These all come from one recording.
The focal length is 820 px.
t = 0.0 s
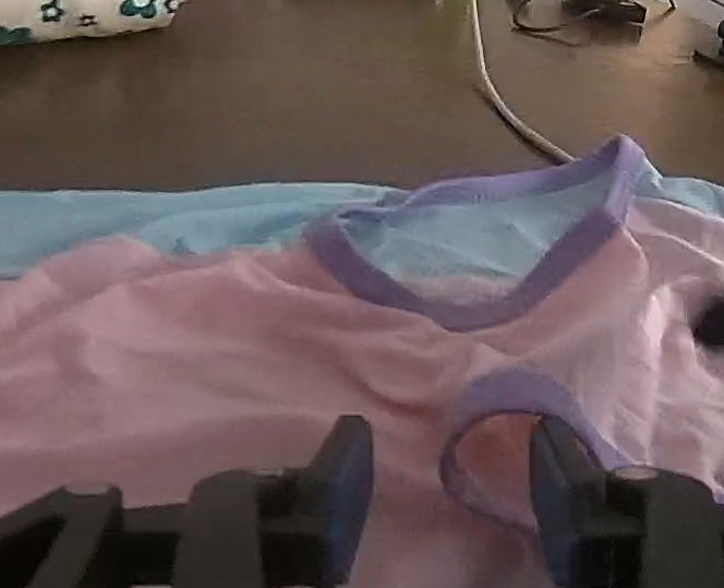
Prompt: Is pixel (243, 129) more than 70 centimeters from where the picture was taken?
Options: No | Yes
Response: No

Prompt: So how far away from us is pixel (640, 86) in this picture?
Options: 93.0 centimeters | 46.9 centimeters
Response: 46.9 centimeters

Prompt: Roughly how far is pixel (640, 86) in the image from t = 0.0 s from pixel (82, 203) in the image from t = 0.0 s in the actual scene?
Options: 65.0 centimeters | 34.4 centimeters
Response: 34.4 centimeters

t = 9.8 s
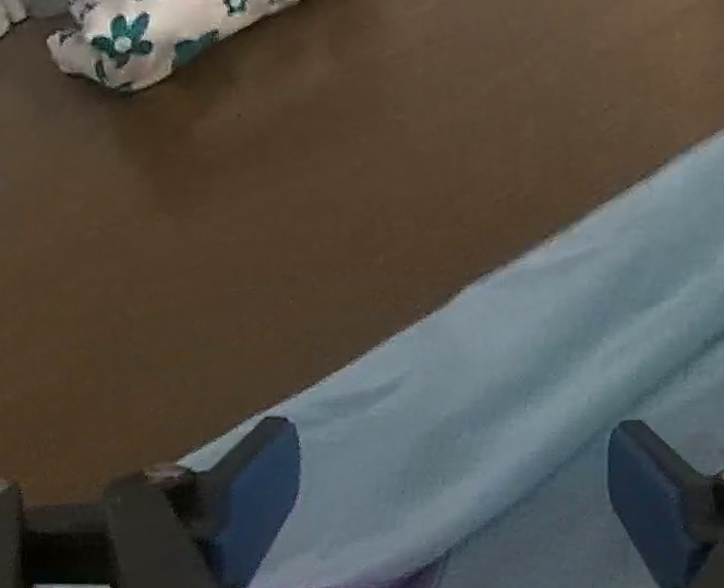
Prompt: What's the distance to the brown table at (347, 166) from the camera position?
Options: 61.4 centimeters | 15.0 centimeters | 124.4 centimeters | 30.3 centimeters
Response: 30.3 centimeters

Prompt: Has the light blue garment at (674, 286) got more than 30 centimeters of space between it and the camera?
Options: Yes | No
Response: No

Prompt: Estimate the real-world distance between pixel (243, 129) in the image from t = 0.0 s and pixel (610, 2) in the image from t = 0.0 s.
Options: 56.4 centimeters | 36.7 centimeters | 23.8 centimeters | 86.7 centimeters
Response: 36.7 centimeters

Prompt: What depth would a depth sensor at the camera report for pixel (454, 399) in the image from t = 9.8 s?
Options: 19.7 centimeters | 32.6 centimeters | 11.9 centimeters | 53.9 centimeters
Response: 19.7 centimeters

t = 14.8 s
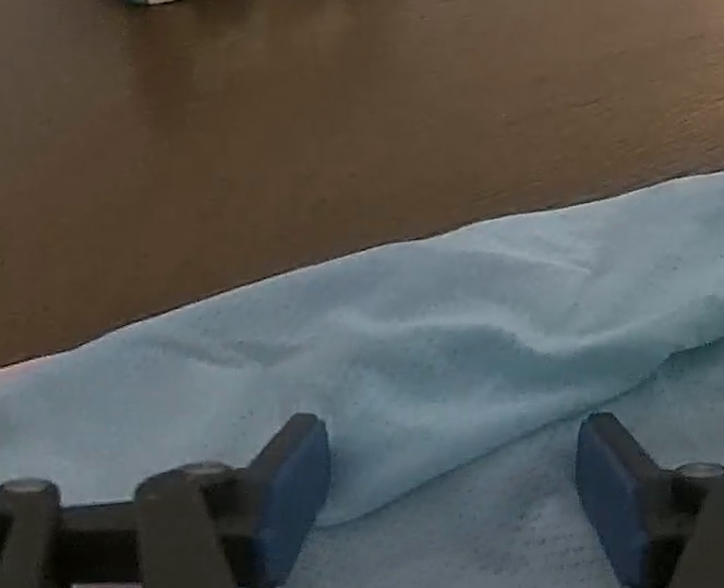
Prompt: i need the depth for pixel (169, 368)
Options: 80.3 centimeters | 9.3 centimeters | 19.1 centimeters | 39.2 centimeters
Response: 19.1 centimeters

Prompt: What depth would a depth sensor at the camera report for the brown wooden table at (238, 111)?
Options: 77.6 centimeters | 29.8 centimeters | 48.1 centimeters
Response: 29.8 centimeters

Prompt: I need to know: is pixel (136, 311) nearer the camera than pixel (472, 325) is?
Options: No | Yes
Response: No

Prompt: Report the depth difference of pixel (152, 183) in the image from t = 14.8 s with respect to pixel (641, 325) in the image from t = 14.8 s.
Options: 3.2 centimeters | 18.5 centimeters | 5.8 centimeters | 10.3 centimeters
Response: 10.3 centimeters

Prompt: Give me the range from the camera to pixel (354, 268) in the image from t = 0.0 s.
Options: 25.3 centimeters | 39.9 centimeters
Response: 25.3 centimeters

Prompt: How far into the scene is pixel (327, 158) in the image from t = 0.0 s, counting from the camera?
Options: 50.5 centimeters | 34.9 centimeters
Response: 34.9 centimeters

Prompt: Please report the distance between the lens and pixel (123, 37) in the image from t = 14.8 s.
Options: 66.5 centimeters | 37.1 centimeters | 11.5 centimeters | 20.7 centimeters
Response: 37.1 centimeters

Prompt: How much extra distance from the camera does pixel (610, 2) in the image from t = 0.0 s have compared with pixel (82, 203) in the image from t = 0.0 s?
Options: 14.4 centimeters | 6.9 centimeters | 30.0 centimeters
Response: 30.0 centimeters

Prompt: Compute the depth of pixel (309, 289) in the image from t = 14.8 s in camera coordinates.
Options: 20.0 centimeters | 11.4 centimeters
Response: 20.0 centimeters

